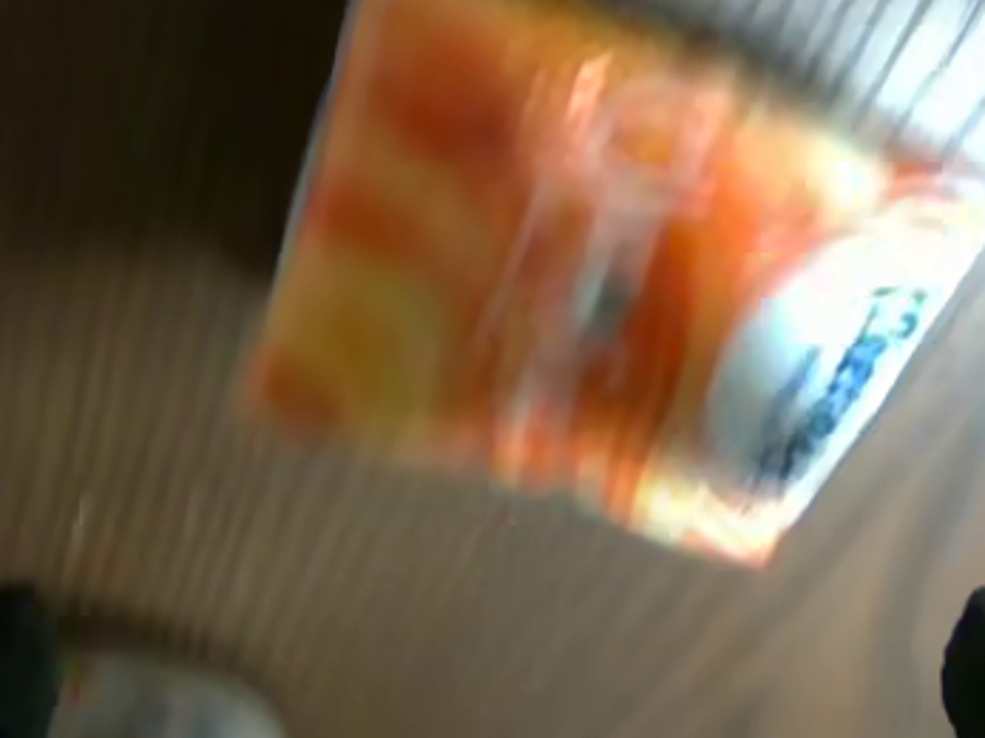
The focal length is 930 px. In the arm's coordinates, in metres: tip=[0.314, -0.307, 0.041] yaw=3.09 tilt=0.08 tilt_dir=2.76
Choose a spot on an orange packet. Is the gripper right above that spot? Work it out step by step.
Orange packet: at (606, 285)
Going straight down, the gripper lands at: (467, 391)
Gap right in the picture: about 0.012 m
Gap up in the picture: about 0.034 m
Picture right, in the arm's axes = (cos(yaw), sin(yaw)) = (cos(3.09), sin(3.09)) = (-0.999, 0.052)
Picture up, in the arm's axes = (-sin(yaw), cos(yaw)) = (-0.052, -0.999)
Move = gap right * picture right + gap up * picture up = 0.012 * (-0.999, 0.052) + 0.034 * (-0.052, -0.999) = (-0.014, -0.033) m
Goal = tip + move = (0.314, -0.307) + (-0.014, -0.033) = (0.300, -0.340) m
Distance to move = sqrt((-0.014)^2 + (-0.033)^2) = 0.036 m
Lined up (within 0.02 m)? 0.036 >= 0.02, so no
